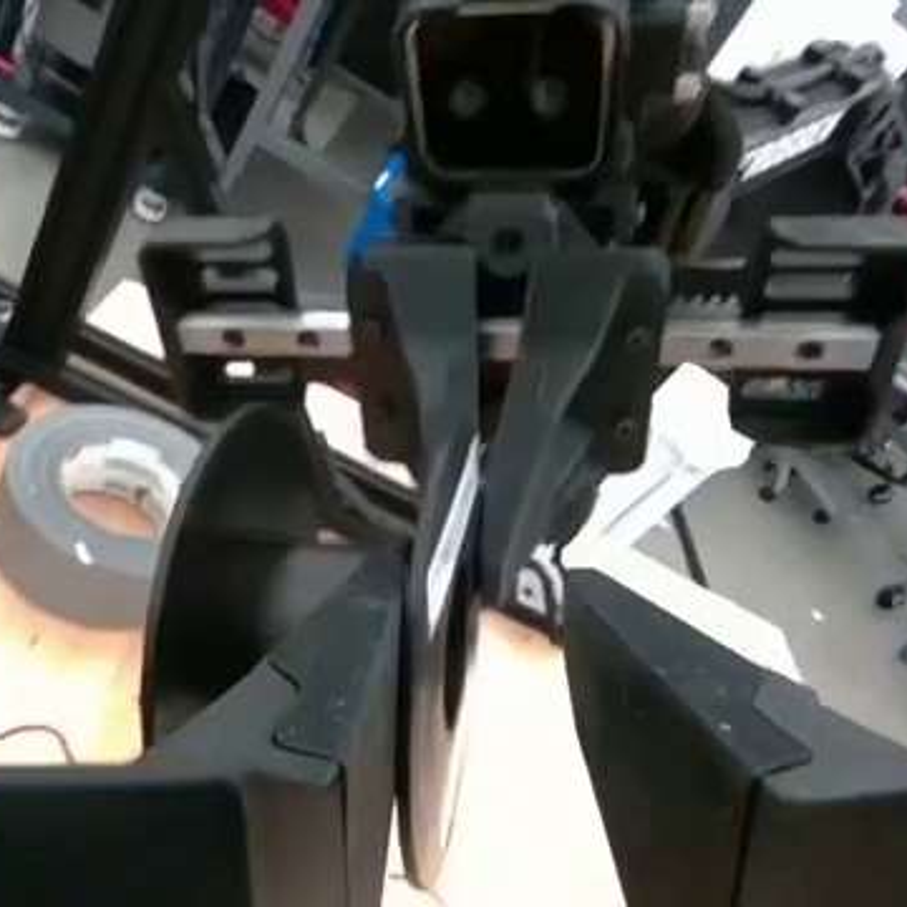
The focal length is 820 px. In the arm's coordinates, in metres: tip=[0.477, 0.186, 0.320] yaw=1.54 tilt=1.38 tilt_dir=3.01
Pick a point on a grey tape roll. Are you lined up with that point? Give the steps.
Grey tape roll: pixel (96, 449)
Where the gripper would land, going straight down: (460, 635)
Error right in the picture ≈ -0.093 m
Error up in the picture ≈ 0.333 m
Picture right, in the arm's axes = (cos(yaw), sin(yaw)) = (cos(1.54), sin(1.54)) = (0.031, 1.000)
Picture up, in the arm's axes = (-sin(yaw), cos(yaw)) = (-1.000, 0.031)
Move = error right × picture right + error up × picture up = -0.093 × (0.031, 1.000) + 0.333 × (-1.000, 0.031) = (-0.336, -0.083) m
New position = tip + move = (0.477, 0.186) + (-0.336, -0.083) = (0.141, 0.103) m
Length of the move = √((-0.336)² + (-0.083)²) = 0.346 m
Lined up (within 0.02 m)? 0.346 ≥ 0.02, so no
